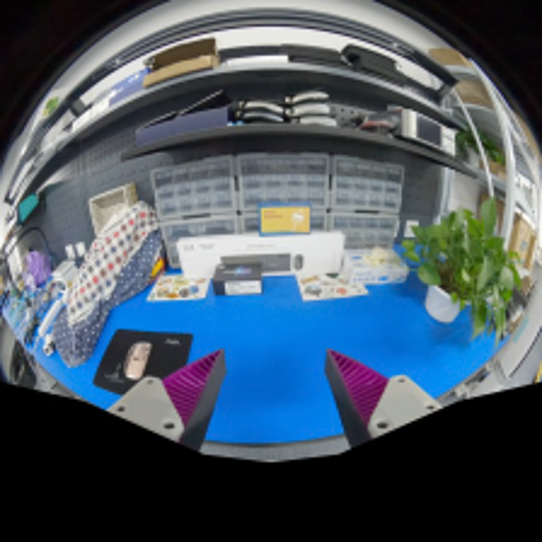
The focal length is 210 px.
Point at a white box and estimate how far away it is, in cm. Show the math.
Position in the image: (313, 252)
Edges: (180, 257), (342, 252)
Span in the image = √((342 - 180)² + (257 - 252)²) = 162 px
True span ≈ 53.5 cm
Distance = focal length × true span / span in the image = 210 × 53.5 / 162 = 69.4 cm
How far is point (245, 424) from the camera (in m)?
0.296
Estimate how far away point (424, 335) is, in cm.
43.2
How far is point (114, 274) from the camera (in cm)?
55.4
